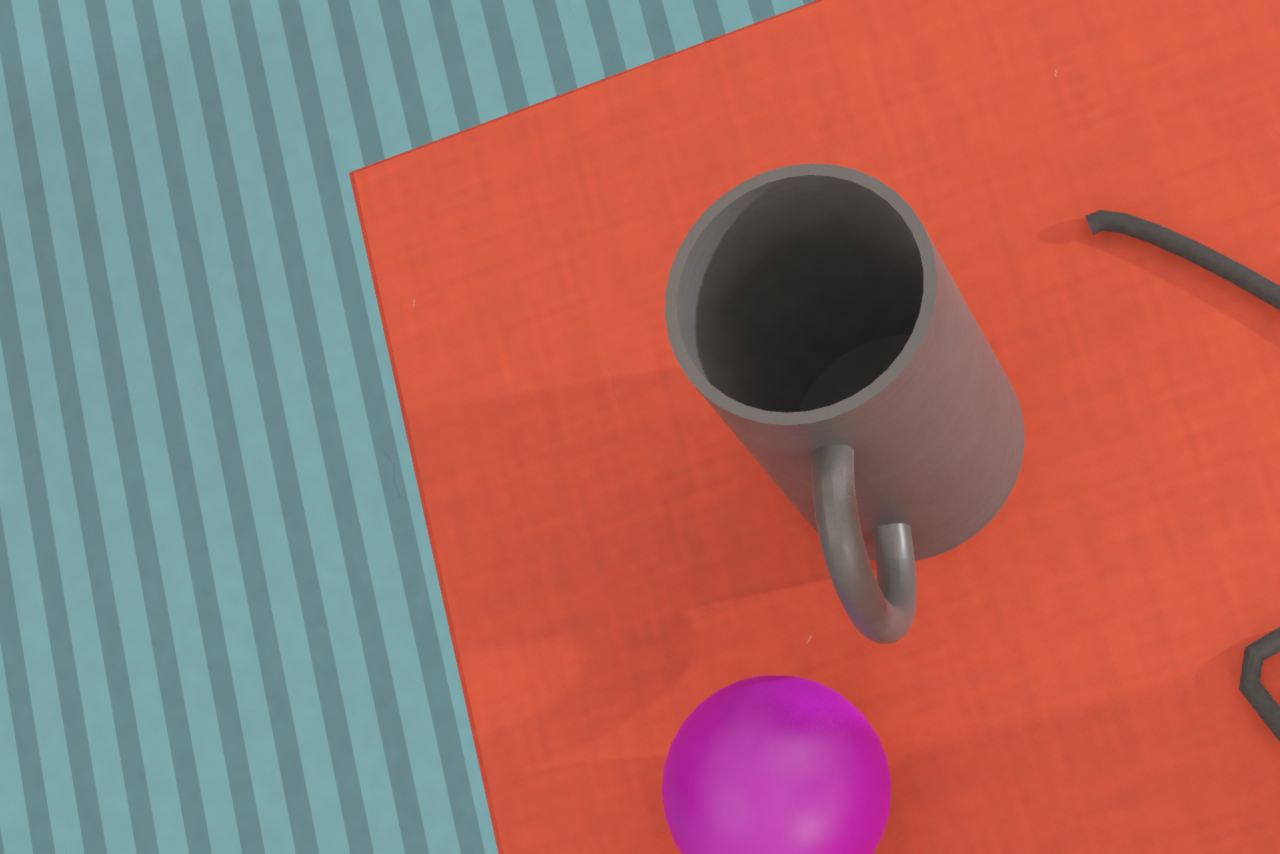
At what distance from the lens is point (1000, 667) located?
0.779 meters

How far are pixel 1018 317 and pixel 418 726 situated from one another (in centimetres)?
75.5

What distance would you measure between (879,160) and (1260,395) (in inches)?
4.96

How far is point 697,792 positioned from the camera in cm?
73.6

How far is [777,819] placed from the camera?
728mm

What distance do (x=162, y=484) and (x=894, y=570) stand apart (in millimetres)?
895

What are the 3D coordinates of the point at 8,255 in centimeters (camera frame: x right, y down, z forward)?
(-34.7, -9.4, 167.7)

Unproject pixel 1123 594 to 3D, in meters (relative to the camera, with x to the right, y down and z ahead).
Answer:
(0.123, 0.043, 0.776)

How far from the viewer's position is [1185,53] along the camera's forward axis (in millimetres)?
820

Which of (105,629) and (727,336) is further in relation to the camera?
(105,629)

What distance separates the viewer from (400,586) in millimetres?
1541

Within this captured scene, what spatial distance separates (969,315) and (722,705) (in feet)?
0.369

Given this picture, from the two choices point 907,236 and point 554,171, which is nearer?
point 907,236

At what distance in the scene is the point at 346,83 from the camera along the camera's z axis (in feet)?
5.408

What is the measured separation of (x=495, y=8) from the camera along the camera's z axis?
1.636 meters

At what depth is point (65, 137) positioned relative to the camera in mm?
1692

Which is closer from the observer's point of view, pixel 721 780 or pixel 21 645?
pixel 721 780
